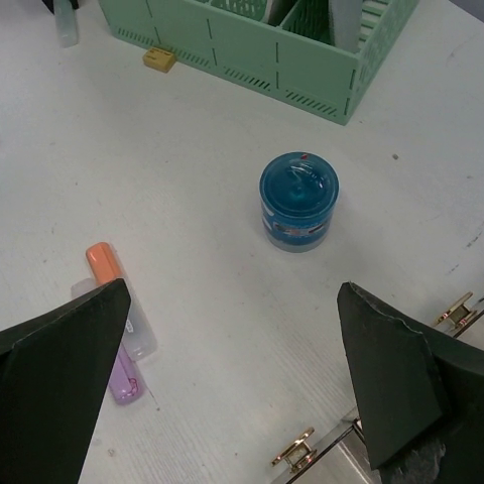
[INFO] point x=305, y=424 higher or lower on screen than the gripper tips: lower
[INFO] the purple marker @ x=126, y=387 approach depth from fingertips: 3.1 cm
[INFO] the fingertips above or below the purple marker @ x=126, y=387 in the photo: above
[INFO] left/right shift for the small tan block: left: 10.4 cm
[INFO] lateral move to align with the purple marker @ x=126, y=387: left: 9.4 cm
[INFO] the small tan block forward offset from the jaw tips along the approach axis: 38.5 cm
